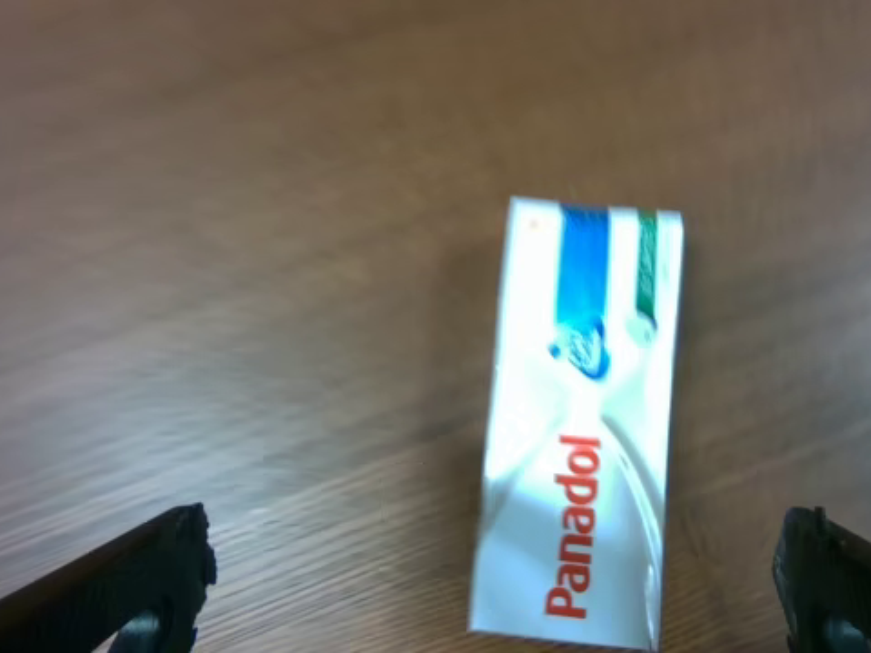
What is the forward (approach-axis) distance from the jaw tips to the boxy white pack seen at x=565, y=583 (centimeters)? 3.9
The boxy white pack seen at x=565, y=583, relative to the gripper: left side or right side? right
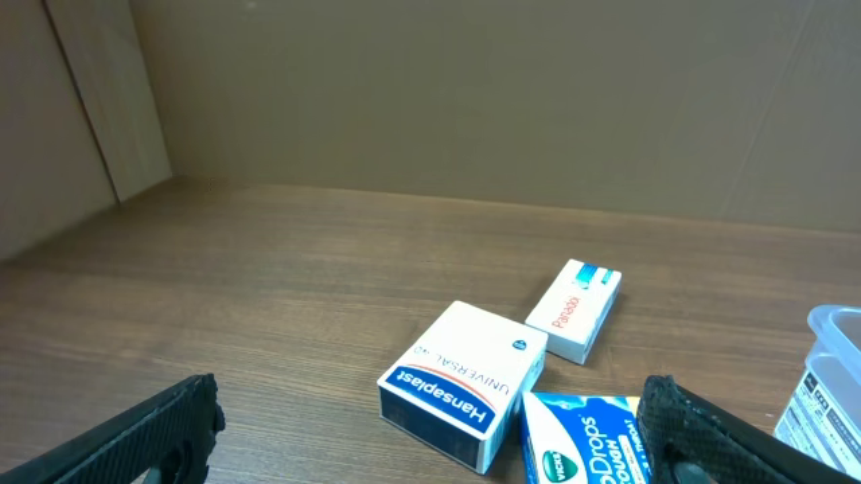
What is the forward (approach-axis) distance from the jaw tips to the container seen at x=821, y=418 (centimeters)? 9.4
The container seen at x=821, y=418, relative to the gripper: left side or right side? right
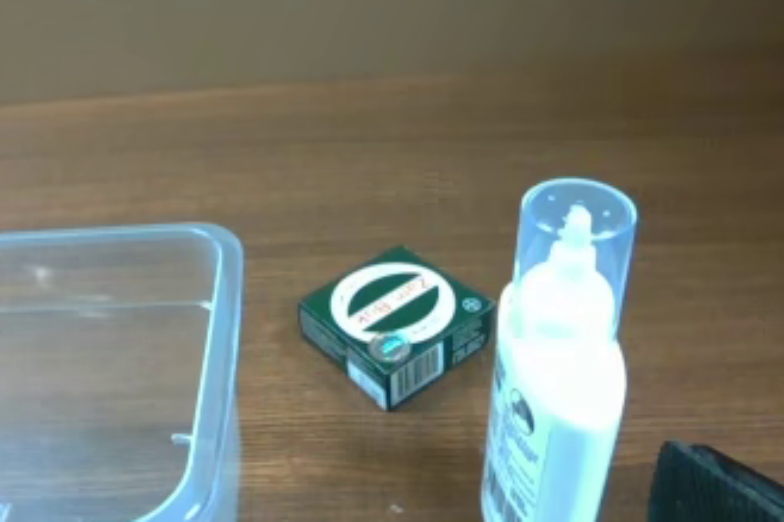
What is the forward (approach-axis) distance from the jaw tips to the green box seen at x=394, y=318 (centimeters)? 21.6
The container seen at x=25, y=349, relative to the gripper: left side or right side? left
